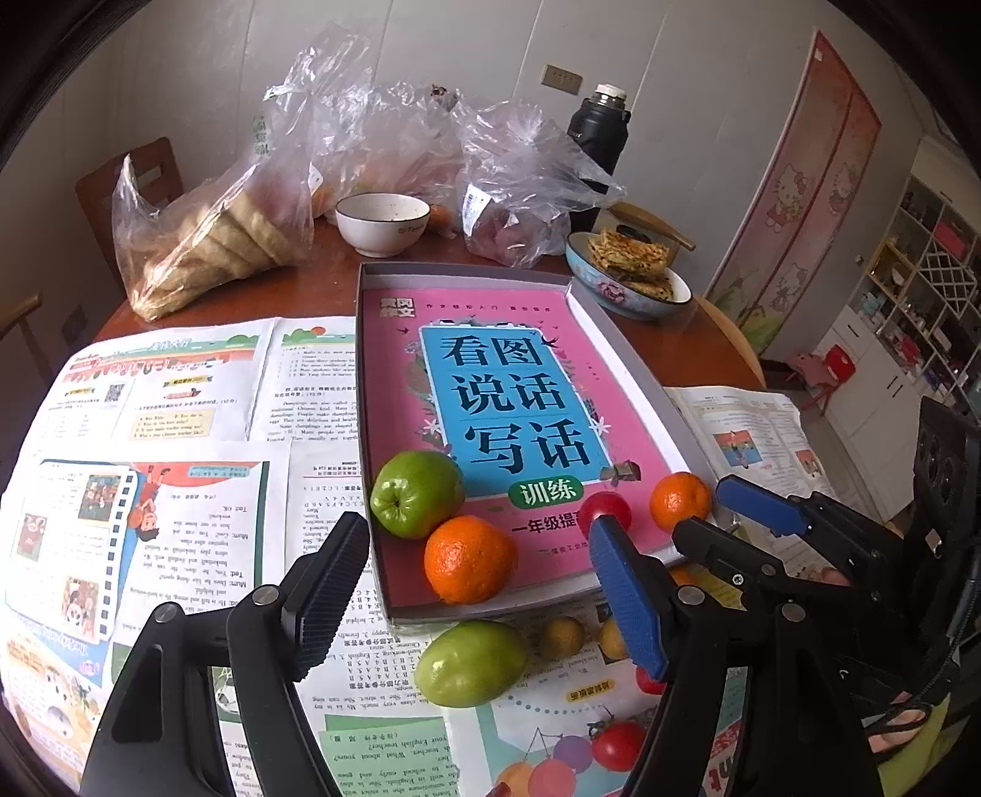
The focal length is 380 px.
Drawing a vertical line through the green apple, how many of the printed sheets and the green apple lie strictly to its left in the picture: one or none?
one
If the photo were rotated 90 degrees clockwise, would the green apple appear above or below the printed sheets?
below
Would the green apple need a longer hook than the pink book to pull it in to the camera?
no
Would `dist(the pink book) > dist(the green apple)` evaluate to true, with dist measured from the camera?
yes
